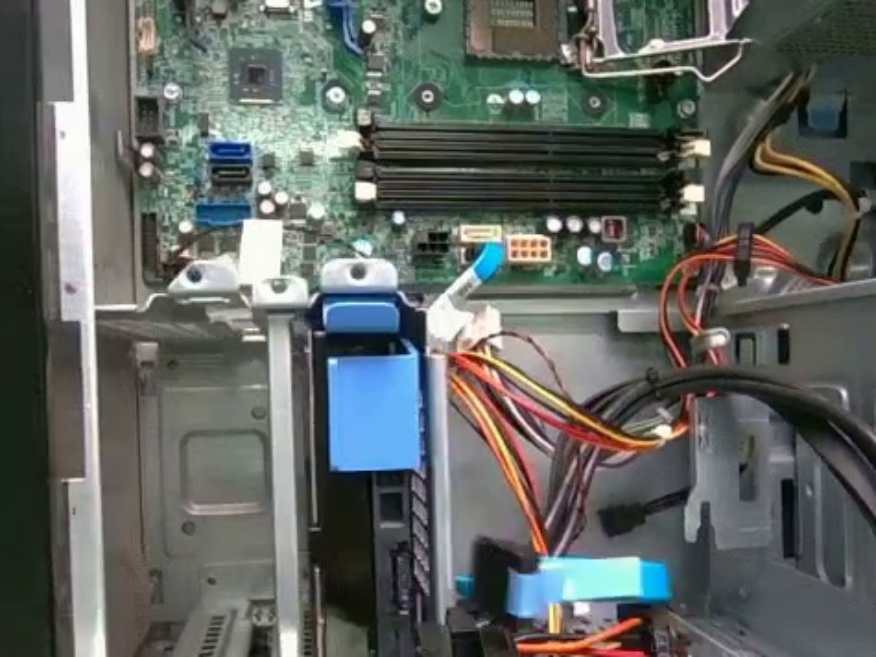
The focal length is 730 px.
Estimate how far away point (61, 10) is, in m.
0.146
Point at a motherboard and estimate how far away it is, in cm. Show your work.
Position in the image: (360, 89)
Endpoints: (135, 105), (696, 105)
Apparent span = 696 - 135 = 561 px
Physical span ~ 23.9 cm
Depth = focal length * physical span / apparent span = 730 * 23.9 / 561 = 31.1 cm
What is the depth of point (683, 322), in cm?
31.1
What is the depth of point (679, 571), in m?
0.342
